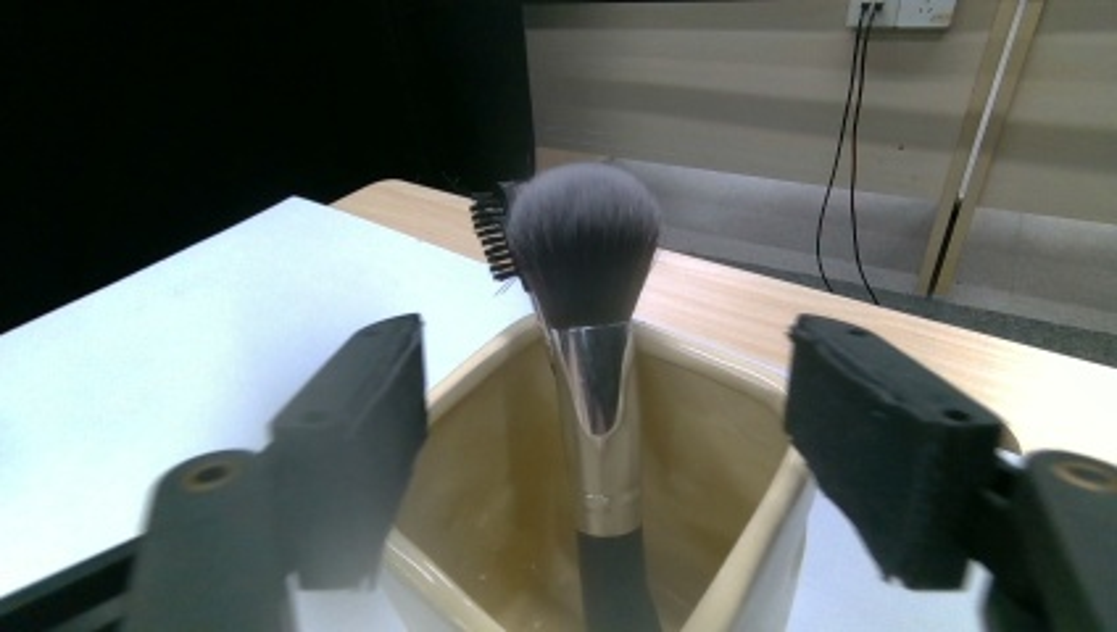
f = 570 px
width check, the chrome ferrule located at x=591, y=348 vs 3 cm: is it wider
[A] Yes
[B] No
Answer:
B
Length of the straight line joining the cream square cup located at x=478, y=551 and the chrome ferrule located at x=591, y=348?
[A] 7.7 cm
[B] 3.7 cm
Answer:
A
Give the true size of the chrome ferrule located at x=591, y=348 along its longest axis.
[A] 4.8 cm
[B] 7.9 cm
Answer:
A
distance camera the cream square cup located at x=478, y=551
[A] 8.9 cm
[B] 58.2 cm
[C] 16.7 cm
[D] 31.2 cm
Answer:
C
